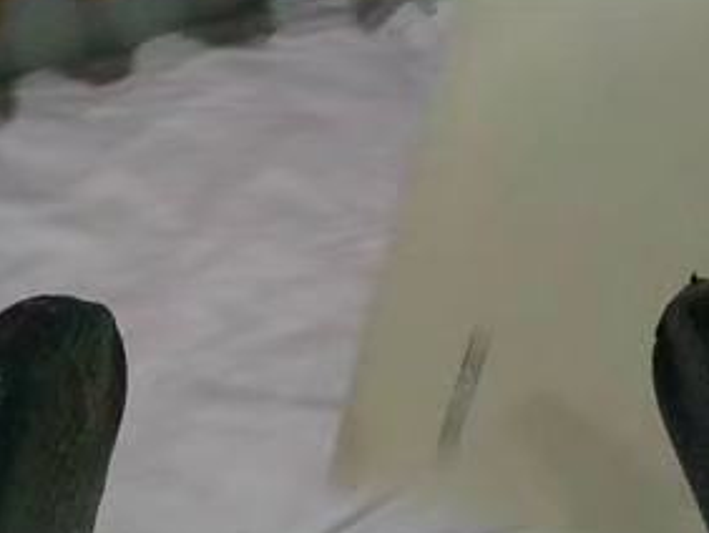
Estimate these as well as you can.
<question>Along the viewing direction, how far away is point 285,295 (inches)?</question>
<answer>Maybe 26.4 in.</answer>
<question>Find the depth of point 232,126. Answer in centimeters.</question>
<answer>That's 86.3 cm.</answer>
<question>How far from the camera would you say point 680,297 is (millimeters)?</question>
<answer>102 mm or so.</answer>
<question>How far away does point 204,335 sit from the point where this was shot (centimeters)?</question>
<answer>I'd say 64.6 cm.</answer>
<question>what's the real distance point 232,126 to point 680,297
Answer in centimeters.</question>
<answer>Approximately 78.2 cm.</answer>
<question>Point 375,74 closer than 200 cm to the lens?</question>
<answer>yes</answer>
